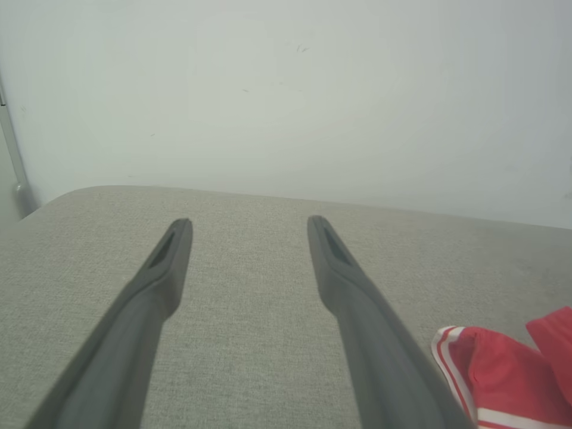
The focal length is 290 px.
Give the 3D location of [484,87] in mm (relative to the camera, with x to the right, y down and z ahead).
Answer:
(431, -277, 642)

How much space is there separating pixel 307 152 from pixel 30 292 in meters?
0.564

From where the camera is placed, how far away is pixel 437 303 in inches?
12.94

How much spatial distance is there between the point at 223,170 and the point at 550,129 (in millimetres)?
775

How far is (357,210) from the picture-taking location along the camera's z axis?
520mm

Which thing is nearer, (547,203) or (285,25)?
(285,25)

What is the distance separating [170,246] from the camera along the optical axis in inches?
3.39

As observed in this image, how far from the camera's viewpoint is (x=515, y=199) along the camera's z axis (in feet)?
2.558

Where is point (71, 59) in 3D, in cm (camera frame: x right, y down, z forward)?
(-45.6, -33.1, 56.7)

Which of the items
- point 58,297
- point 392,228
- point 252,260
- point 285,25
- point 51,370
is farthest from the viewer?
point 285,25

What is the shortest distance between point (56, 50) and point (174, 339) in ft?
2.215

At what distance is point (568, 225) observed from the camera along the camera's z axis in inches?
32.50

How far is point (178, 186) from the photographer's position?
28.21 inches

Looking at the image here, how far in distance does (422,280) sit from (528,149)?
597 millimetres

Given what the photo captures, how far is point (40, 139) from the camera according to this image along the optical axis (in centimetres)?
65.2

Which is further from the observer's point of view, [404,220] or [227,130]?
[227,130]

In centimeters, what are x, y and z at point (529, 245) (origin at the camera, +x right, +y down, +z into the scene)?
(38.9, 4.9, 48.4)

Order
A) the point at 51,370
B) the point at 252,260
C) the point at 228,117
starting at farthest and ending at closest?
the point at 228,117, the point at 252,260, the point at 51,370

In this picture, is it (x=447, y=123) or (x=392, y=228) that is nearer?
(x=392, y=228)

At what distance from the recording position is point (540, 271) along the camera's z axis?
16.25 inches

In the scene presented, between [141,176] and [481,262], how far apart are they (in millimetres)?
712

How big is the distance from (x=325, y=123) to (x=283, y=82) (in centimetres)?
12.7

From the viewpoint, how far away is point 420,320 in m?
0.304
